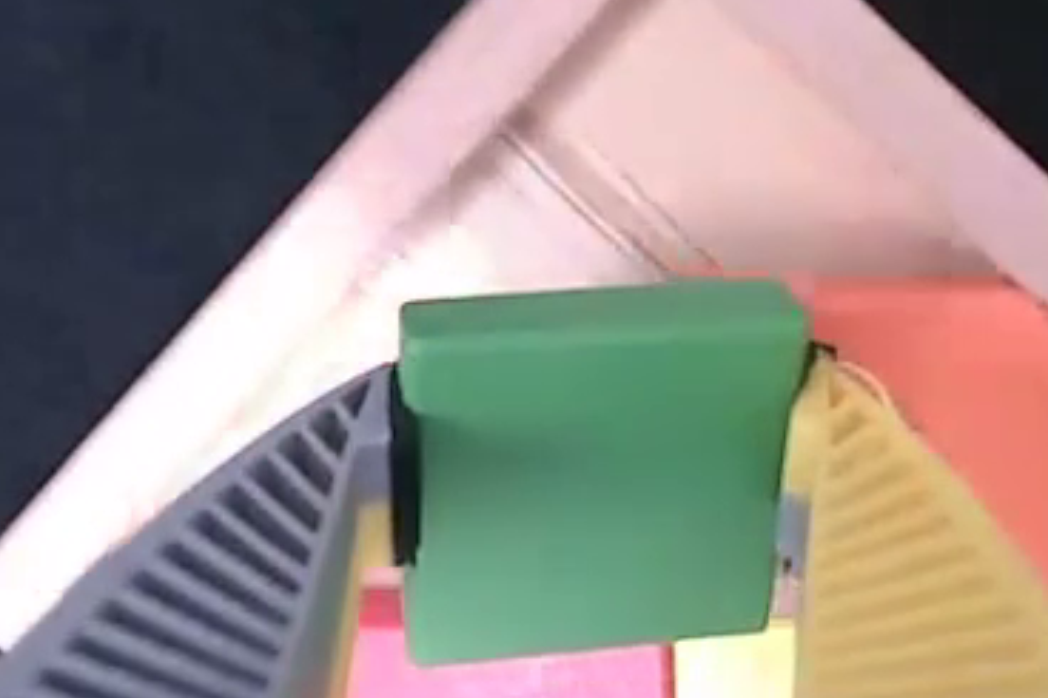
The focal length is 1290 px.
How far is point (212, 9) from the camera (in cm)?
13.6
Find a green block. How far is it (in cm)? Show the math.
Location: (602, 425)
Edges: (423, 483), (781, 454)
Size in the image = √((781 − 423)² + (483 − 454)²) = 359 px
Real size ≈ 3.4 cm
Depth = focal length × real size / size in the image = 1290 × 3.4 / 359 = 12.2 cm
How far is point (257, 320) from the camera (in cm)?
14.0
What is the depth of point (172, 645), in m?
0.091
